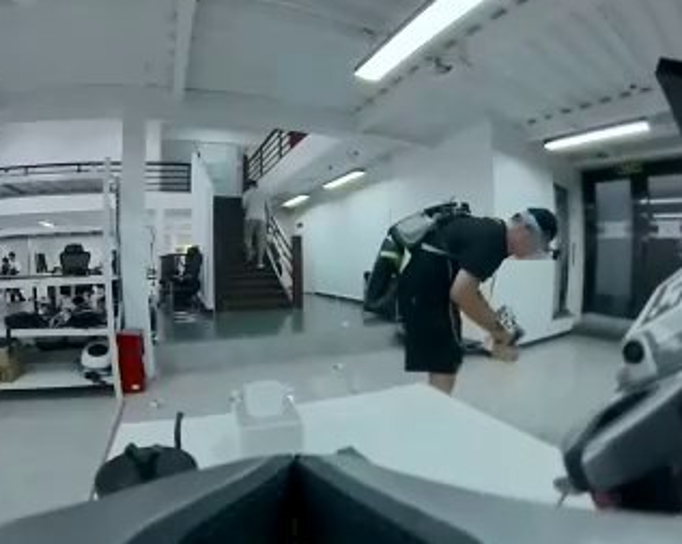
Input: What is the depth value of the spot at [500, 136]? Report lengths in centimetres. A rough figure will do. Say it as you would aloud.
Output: three hundred fifty-three centimetres
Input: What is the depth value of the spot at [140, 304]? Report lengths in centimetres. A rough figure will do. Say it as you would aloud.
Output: two hundred sixty-two centimetres
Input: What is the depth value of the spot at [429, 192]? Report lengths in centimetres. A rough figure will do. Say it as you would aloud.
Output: four hundred twenty-seven centimetres
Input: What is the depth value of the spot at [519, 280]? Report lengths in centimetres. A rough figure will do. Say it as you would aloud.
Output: three hundred seventy-seven centimetres
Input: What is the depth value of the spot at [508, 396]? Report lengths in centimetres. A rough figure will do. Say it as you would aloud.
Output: two hundred fifty-six centimetres
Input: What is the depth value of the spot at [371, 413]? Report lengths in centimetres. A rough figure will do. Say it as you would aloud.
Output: seventy-two centimetres
